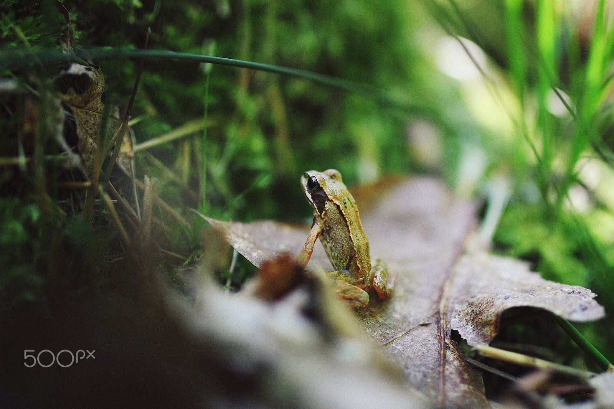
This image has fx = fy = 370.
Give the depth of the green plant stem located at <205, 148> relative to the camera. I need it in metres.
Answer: 0.091 metres
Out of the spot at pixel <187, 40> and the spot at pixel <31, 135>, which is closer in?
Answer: the spot at pixel <31, 135>
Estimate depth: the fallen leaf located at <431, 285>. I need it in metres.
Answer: 0.099 metres
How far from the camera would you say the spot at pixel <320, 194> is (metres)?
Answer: 0.110 metres
